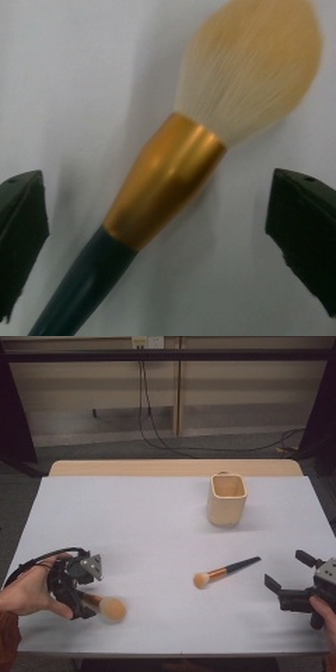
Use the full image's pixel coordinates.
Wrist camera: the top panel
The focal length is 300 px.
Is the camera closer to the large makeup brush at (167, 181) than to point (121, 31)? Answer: yep
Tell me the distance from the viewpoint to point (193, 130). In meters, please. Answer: 0.098
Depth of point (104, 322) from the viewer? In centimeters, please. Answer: 12.2
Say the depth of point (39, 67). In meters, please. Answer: 0.114
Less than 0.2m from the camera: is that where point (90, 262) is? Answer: yep
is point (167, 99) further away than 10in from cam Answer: nope
